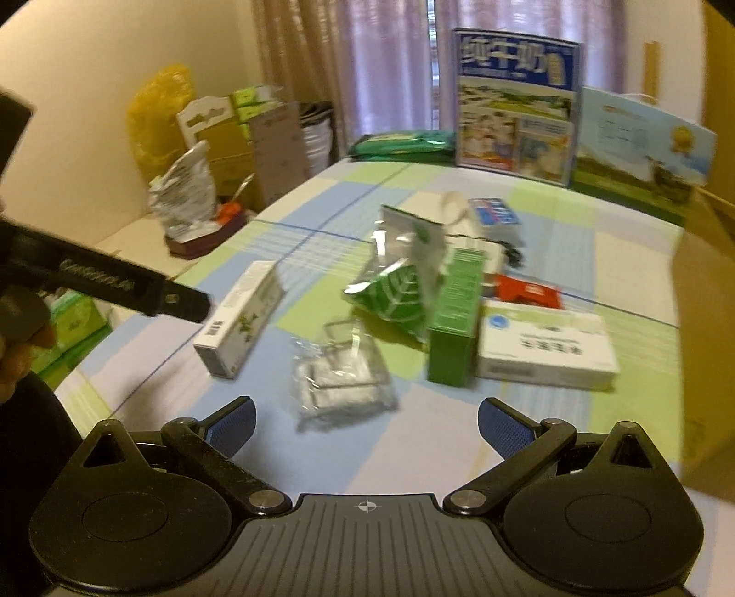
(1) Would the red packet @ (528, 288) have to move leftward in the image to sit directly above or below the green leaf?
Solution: yes
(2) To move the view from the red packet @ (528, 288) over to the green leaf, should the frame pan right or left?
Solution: left
